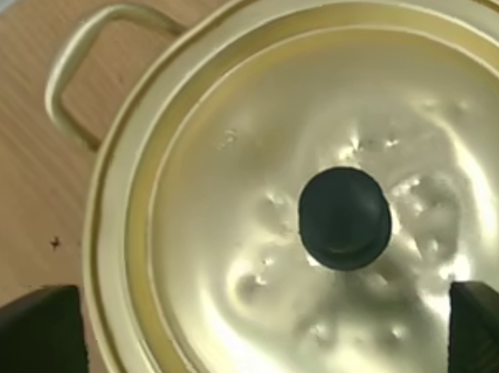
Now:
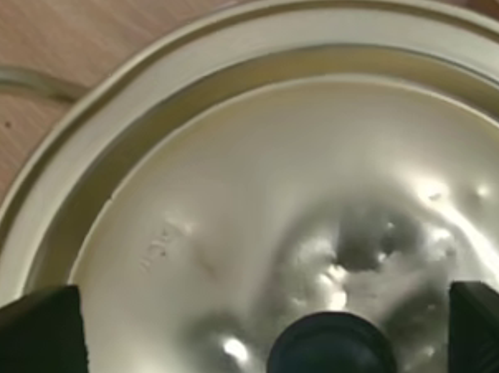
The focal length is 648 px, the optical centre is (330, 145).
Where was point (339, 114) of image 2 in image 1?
[365, 50]
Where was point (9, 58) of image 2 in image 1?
[126, 30]
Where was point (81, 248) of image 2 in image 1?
[176, 134]
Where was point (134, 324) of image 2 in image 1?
[209, 186]
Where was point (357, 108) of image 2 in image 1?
[379, 47]
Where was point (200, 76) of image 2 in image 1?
[270, 20]
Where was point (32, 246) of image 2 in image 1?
[143, 129]
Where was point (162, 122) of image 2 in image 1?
[241, 51]
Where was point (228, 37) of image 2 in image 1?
out of view
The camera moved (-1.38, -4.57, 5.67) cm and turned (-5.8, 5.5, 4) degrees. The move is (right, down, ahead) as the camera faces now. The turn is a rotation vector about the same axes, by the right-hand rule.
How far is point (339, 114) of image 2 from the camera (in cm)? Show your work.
Match in image 1: (365, 50)
Lens distortion: small
Without the rotation = (365, 50) rotated by (5.8, -5.5, -4) degrees = (294, -18)
Disparity in y = -18 - 114 = -132 px
Pixels from centre = -18 - 145 = -163 px
Depth = (focal length × move down - pixels from centre × move ahead) / disparity = (648 × (-4.57) - (-163) × 5.67) / (-132) = (-2961.36 - (-924.21)) / (-132) = -2037.15 / (-132) = 15.4 cm
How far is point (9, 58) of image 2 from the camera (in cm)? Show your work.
Match in image 1: (126, 30)
Lens distortion: small
Without the rotation = (126, 30) rotated by (5.8, -5.5, -4) degrees = (39, -27)
Disparity in y = -27 - 58 = -85 px
Pixels from centre = -27 - 145 = -172 px
Depth = (focal length × move down - pixels from centre × move ahead) / disparity = (648 × (-4.57) - (-172) × 5.67) / (-85) = (-2961.36 - (-975.24)) / (-85) = -1986.12 / (-85) = 23.4 cm
